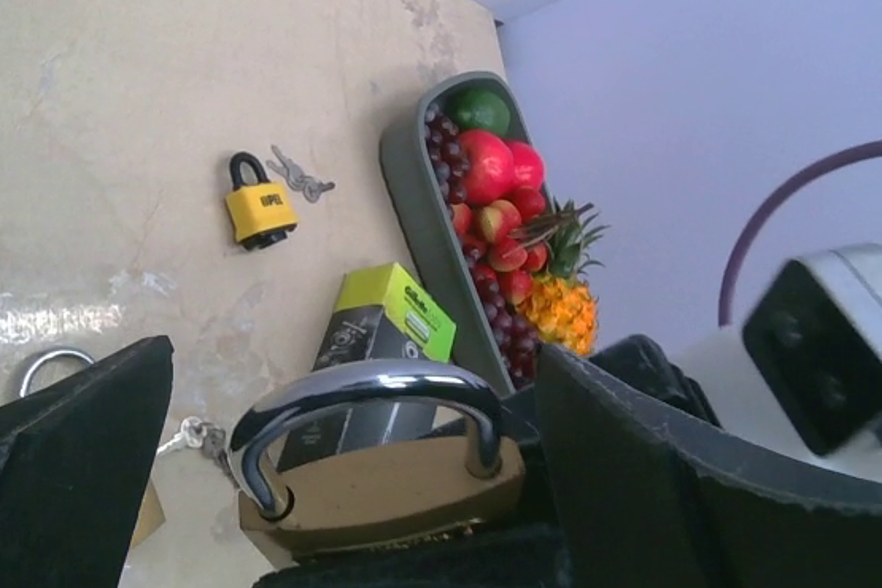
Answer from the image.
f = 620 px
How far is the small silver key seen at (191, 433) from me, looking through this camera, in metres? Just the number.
0.385
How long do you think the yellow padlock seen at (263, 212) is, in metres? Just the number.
0.070
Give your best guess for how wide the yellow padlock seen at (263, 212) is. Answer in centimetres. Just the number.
4.3
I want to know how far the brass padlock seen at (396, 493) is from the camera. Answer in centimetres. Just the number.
15.6
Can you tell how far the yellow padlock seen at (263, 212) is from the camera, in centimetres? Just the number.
43.2
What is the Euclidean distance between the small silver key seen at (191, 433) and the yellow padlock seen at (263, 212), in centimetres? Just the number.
15.2
